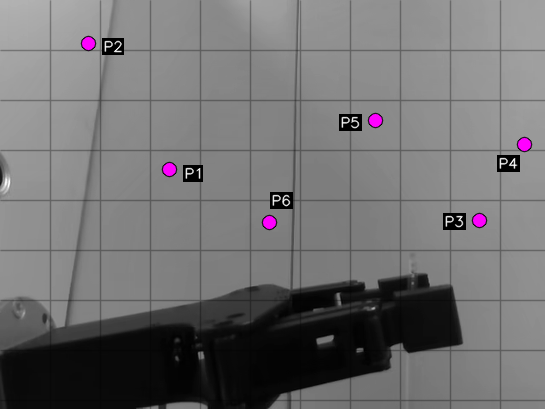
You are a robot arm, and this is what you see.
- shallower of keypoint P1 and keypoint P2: Keypoint P1.
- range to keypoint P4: 50.4 centimeters.
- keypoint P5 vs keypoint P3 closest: Keypoint P3.
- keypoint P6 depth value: 63.9 centimeters.
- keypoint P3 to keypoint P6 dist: 24.6 centimeters.
